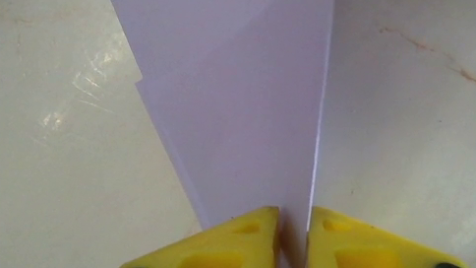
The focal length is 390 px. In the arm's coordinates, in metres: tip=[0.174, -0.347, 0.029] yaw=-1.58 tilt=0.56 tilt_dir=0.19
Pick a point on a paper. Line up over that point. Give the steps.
Paper: at (235, 42)
Going straight down, the gripper lands at: (296, 214)
Gap right in the picture ≈ -0.017 m
Gap up in the picture ≈ 0.048 m
Picture right, in the arm's axes = (cos(yaw), sin(yaw)) = (cos(-1.58), sin(-1.58)) = (-0.009, -1.000)
Picture up, in the arm's axes = (-sin(yaw), cos(yaw)) = (1.000, -0.009)
Move = gap right × picture right + gap up × picture up = -0.017 × (-0.009, -1.000) + 0.048 × (1.000, -0.009) = (0.048, 0.017) m
Goal = tip + move = (0.174, -0.347) + (0.048, 0.017) = (0.222, -0.330) m
Length of the move = √(0.048² + 0.017²) = 0.051 m
Lined up to begin with (within 0.02 m)? 0.051 ≥ 0.02, so no
